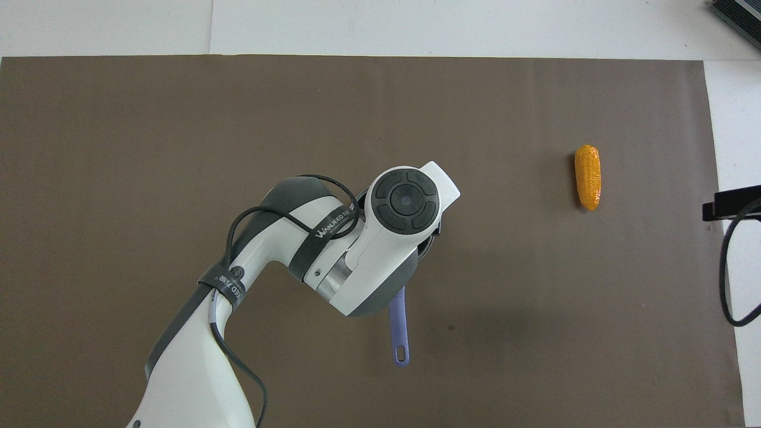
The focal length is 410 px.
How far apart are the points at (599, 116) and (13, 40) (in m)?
1.351
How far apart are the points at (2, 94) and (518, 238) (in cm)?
120.3
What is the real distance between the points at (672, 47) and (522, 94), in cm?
36.6
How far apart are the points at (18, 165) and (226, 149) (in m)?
0.456
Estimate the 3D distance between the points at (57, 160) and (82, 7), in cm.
37.2
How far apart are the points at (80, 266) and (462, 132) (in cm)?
86.6
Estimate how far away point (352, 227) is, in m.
0.446
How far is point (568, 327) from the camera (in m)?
0.855
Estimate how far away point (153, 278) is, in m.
0.852
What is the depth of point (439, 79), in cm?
92.6
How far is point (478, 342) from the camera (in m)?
0.849
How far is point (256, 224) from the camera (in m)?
0.431
